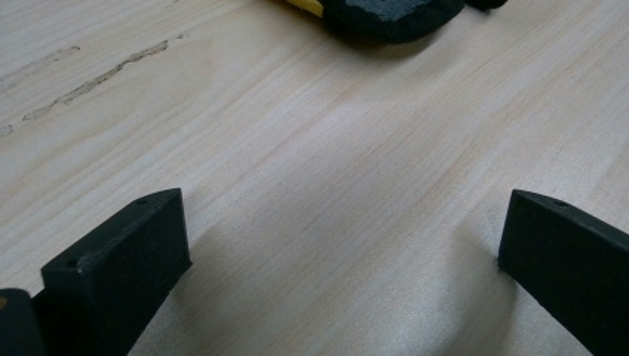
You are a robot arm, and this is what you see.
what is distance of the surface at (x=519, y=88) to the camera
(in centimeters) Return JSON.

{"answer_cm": 13.0}

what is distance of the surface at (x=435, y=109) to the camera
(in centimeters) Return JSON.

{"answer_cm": 12.5}

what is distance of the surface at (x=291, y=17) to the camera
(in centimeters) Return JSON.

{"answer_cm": 14.7}

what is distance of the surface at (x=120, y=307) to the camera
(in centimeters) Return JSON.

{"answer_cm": 6.0}

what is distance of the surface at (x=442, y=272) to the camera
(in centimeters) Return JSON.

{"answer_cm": 9.7}

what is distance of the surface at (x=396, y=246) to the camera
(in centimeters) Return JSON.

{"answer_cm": 10.1}

